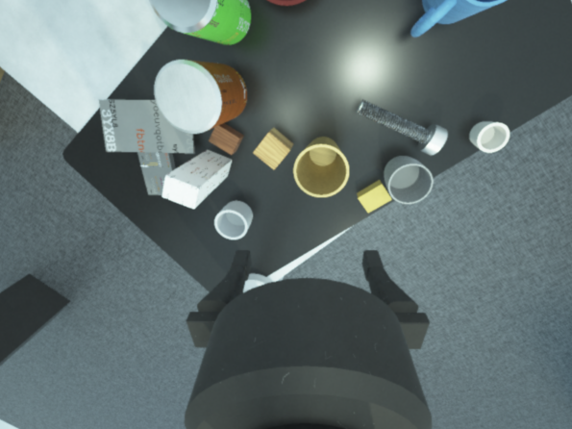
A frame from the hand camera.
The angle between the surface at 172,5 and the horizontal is 0 degrees.
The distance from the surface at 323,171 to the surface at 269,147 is 8.4cm.
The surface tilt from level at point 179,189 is 0 degrees.
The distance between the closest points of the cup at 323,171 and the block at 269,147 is 1.8cm.
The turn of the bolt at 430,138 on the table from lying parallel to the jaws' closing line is 23 degrees.
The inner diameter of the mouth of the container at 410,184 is 5.3cm.
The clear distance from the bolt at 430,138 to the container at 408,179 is 1.3cm.
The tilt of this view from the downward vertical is 29 degrees.
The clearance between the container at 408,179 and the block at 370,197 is 0.5cm.
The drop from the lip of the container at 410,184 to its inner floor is 4.7cm.
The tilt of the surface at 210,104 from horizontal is 0 degrees.
